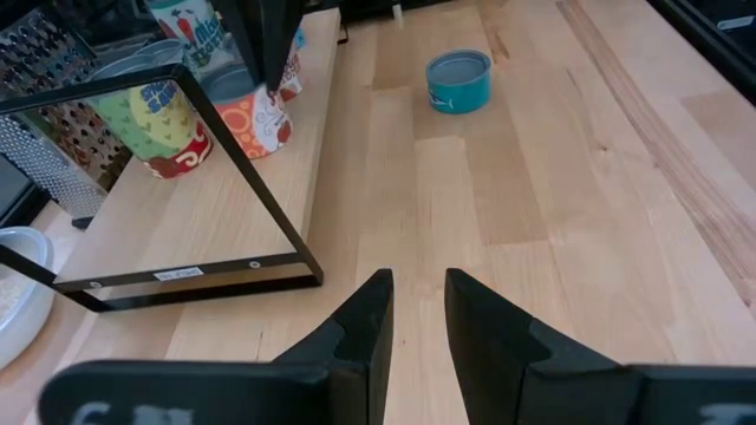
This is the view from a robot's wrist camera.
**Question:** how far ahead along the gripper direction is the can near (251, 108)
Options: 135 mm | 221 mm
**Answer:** 221 mm

